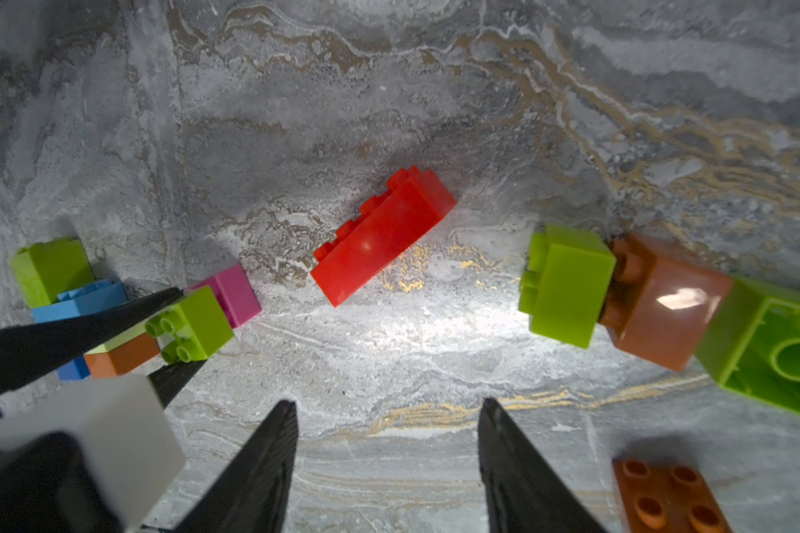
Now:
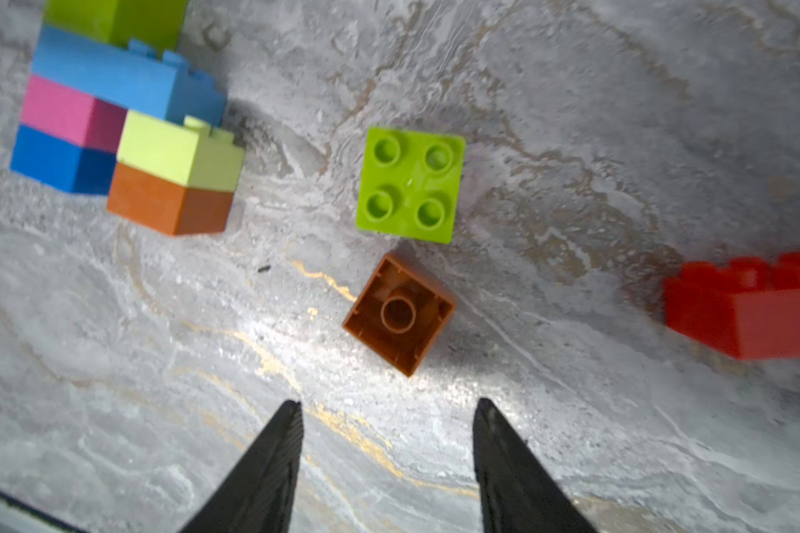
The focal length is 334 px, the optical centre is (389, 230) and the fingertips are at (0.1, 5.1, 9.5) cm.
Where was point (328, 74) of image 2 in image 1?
[145, 240]
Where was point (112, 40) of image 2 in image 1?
[51, 301]
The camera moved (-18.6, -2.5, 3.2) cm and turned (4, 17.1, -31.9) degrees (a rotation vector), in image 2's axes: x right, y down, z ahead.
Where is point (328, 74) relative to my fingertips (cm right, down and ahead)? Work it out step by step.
Match in image 1: (145, 240)
Lens distortion: small
With the camera's turn undone = (145, 240) rotated by (-4, -17.1, 31.9) degrees = (-7, 64)
Shift in x = -7 - 328 = -335 px
Pixels from centre = -7 - 389 = -396 px
Depth = (focal length * move right - pixels from centre * move ahead) / shift = (334 * (-18.6) - (-396) * 3.2) / (-335) = (-6212.4 - (-1267.2)) / (-335) = -4945.2 / (-335) = 14.8 cm
Right of the camera: about -2.7 cm
Down from the camera: about -6.4 cm
Offset = (right, down, depth) - fingertips = (-2.7, -6.4, 14.8) - (0.1, 5.1, 9.5) = (-2.8, -11.5, 5.3) cm
Is that point where the fingertips would close? no
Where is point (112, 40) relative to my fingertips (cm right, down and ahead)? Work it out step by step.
Match in image 1: (51, 301)
Lens distortion: small
With the camera's turn undone = (51, 301) rotated by (-4, -17.1, 31.9) degrees = (-229, 42)
Shift in x = -229 - 112 = -341 px
Pixels from centre = -229 - 389 = -618 px
Depth = (focal length * move right - pixels from centre * move ahead) / shift = (334 * (-18.6) - (-618) * 3.2) / (-341) = (-6212.4 - (-1977.6)) / (-341) = -4234.8 / (-341) = 12.4 cm
Right of the camera: about -10.3 cm
Down from the camera: about -6.6 cm
Offset = (right, down, depth) - fingertips = (-10.3, -6.6, 12.4) - (0.1, 5.1, 9.5) = (-10.4, -11.7, 2.9) cm
Is that point where the fingertips would close? no
